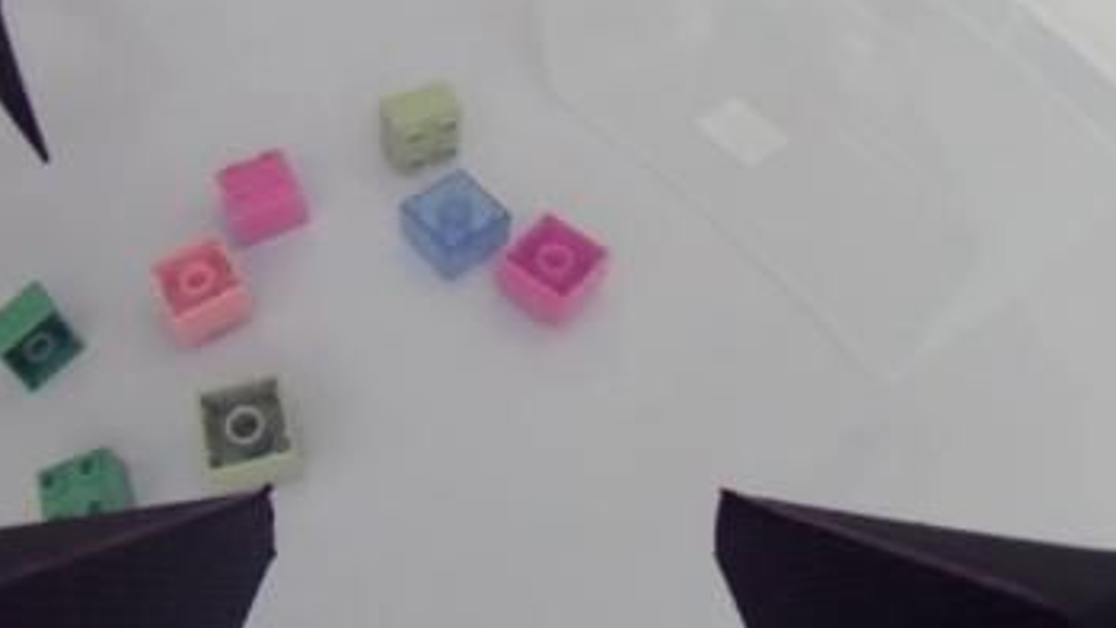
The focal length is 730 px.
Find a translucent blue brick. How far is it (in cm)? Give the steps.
Pixel: (457, 221)
Edge pixels: (424, 255), (487, 191)
Span in pixels = sqrt((487 - 424)**2 + (255 - 191)**2) = 90 px
Real span ~ 3.6 cm
Depth = focal length * real span / span in pixels = 730 * 3.6 / 90 = 29.2 cm
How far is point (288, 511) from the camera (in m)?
0.238
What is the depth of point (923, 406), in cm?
27.4
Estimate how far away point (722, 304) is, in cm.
29.5
